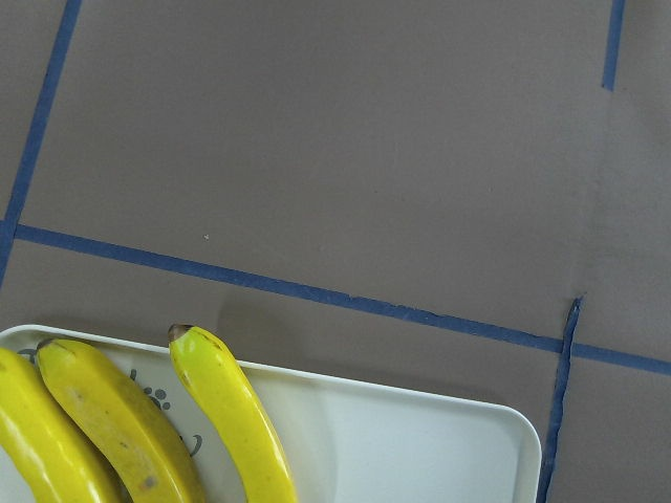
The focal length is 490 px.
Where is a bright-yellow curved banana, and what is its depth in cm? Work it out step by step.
Location: (211, 374)
Opposite edges: (213, 425), (258, 400)
Apparent size = √((258 - 213)² + (425 - 400)²) = 51 px
Real size ≈ 3.0 cm
Distance from the camera = focal length · real size / apparent size = 490 · 3.0 / 51 = 28.8 cm
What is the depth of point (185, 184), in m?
0.342
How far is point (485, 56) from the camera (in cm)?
37.5
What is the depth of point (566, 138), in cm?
37.7
